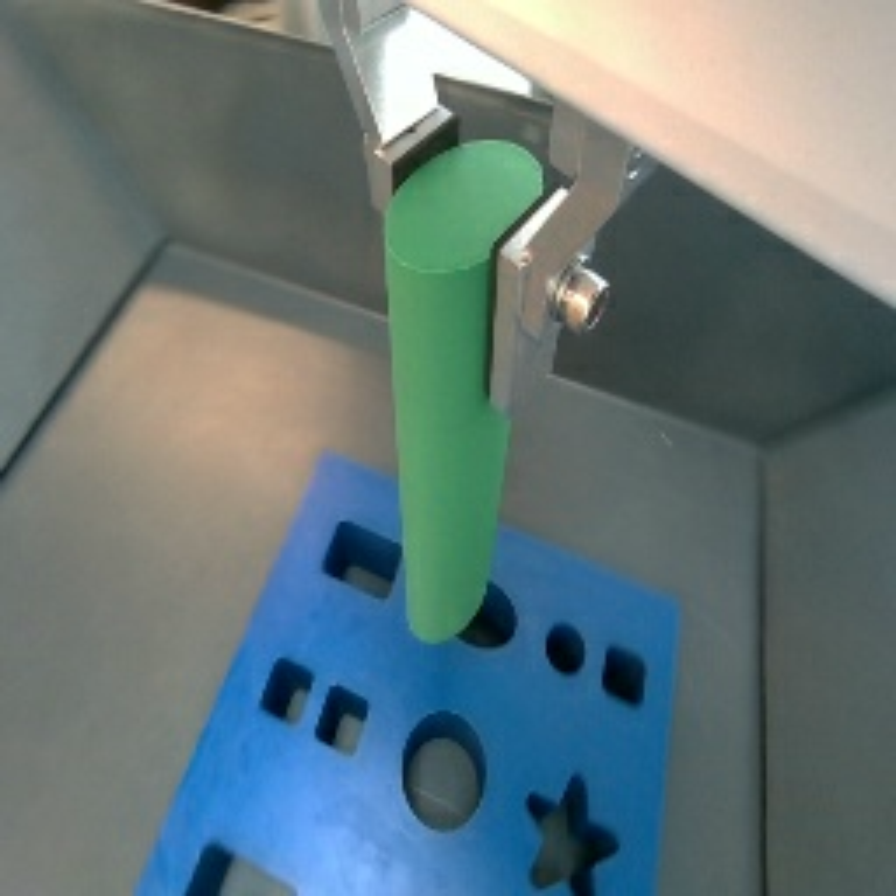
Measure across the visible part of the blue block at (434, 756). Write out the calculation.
Real size ≈ 22.7 cm
Edges: (231, 672), (657, 849)
Size in pixels = √((657 - 231)² + (849 - 672)²) = 461 px
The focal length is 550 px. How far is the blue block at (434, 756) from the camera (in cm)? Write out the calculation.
Depth = focal length × real size / size in pixels = 550 × 22.7 / 461 = 27.1 cm
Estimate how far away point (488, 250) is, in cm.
11.2
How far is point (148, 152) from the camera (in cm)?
45.3
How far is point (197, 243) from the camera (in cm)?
49.7
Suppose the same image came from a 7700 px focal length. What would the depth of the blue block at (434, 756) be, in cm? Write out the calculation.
Depth = focal length × real size / size in pixels = 7700 × 22.7 / 461 = 379.2 cm
